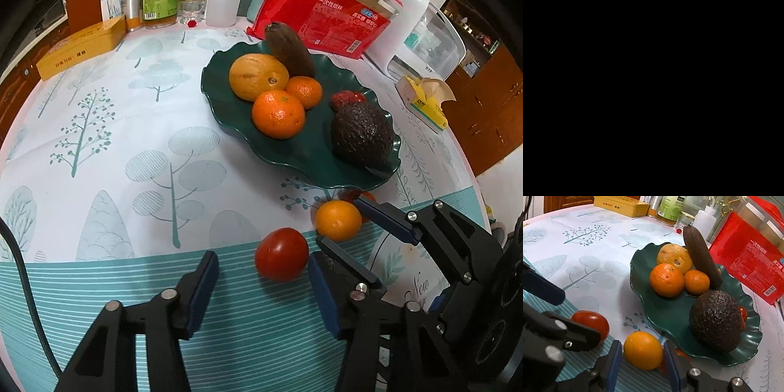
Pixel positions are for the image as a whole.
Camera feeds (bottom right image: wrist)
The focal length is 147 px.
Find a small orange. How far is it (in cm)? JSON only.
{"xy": [643, 349], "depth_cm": 11.1}
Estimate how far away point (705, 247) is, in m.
0.178
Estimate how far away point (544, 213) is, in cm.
78.5
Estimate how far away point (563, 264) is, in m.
0.185
